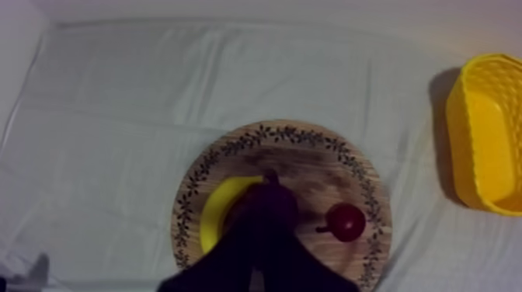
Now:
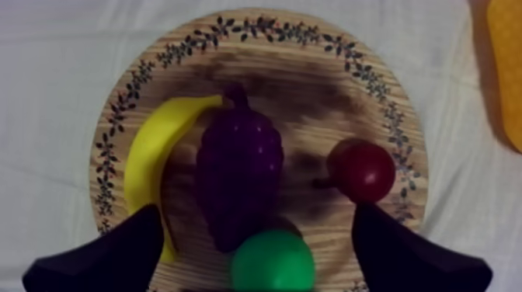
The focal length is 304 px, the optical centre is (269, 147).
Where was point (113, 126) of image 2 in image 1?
[190, 190]
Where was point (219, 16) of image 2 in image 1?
[261, 125]
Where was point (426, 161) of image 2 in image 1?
[390, 215]
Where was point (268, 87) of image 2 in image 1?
[290, 171]
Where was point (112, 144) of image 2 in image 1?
[189, 201]
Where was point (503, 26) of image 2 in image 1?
[450, 119]
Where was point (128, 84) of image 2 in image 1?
[201, 164]
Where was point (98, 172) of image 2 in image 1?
[178, 218]
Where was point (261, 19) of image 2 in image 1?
[287, 127]
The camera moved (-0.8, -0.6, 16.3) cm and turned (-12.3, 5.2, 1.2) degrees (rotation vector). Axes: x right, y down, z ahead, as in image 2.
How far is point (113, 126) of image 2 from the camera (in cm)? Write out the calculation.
Match in image 1: (190, 190)
Lens distortion: too large to triangulate
Depth by eye ≈ 25.1 cm
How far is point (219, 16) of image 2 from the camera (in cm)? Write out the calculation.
Match in image 1: (261, 125)
Lens distortion: too large to triangulate
Depth by eye ≈ 24.7 cm
